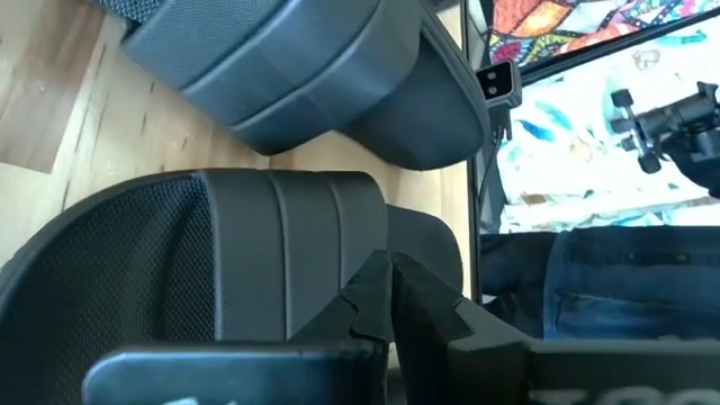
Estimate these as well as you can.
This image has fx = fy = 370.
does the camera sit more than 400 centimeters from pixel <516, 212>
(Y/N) N
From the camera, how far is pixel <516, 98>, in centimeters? 38.3 centimeters
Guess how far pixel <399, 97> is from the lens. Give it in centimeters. 20.6 centimeters
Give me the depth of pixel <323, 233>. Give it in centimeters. 14.8 centimeters
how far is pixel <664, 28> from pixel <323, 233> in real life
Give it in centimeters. 253.2 centimeters
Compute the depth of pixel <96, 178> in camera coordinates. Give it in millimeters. 143 millimeters
